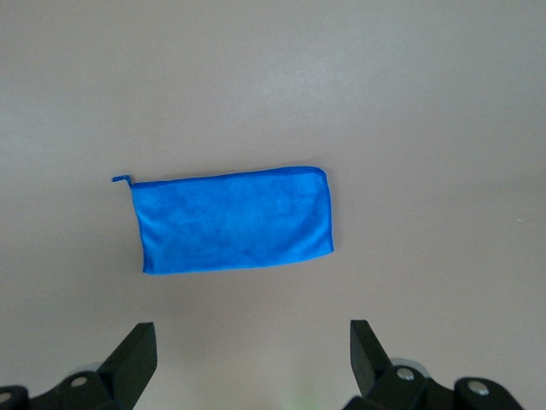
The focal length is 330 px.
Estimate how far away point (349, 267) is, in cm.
52.7
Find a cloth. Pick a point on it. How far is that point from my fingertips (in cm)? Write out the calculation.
Where the fingertips would meet: pixel (253, 326), depth ≈ 16.4 cm
Cloth: pixel (260, 218), depth ≈ 50.2 cm
Ahead = object depth - fingertip depth = 50.2 - 16.4 = 33.8 cm
Right of the fingertips ≈ -1.1 cm
Down from the fingertips ≈ -4.2 cm
Straight-line distance = √(ahead² + right² + down²) = √(33.8² + (-1.1)² + (-4.2)²) = 34.1 cm
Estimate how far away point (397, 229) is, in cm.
51.1
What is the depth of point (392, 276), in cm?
53.2
